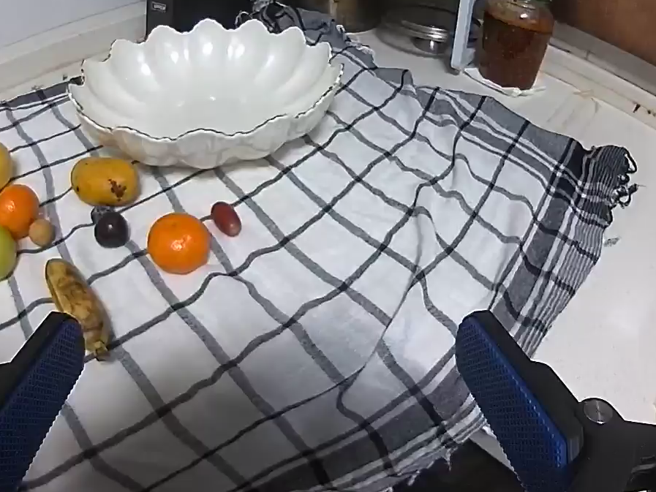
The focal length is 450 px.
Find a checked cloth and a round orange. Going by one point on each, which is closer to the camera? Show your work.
Checked cloth: at (272, 387), depth ~ 25.5 cm
Round orange: at (179, 239), depth ~ 31.3 cm
Comparison: 25.5 < 31.3
Closer to the camera: checked cloth
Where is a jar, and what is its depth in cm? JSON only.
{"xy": [516, 21], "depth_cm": 50.6}
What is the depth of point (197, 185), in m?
0.409
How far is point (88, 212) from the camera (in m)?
0.380
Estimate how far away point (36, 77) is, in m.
0.624
